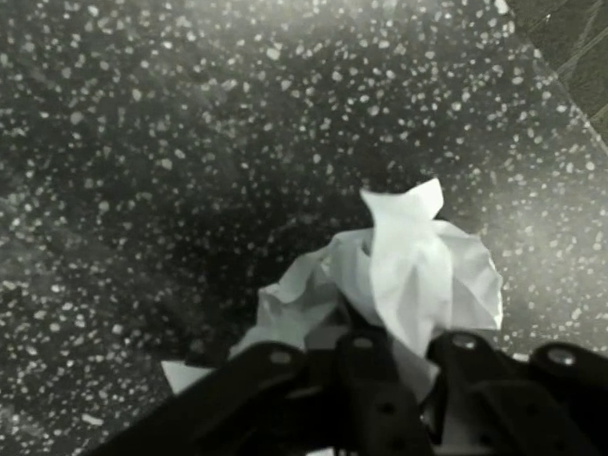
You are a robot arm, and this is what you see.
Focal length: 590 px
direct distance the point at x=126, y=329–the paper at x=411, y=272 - 92 mm
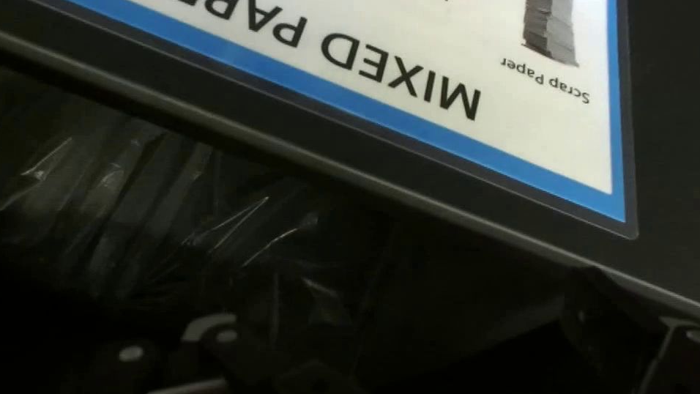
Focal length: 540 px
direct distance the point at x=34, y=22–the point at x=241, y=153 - 84 mm
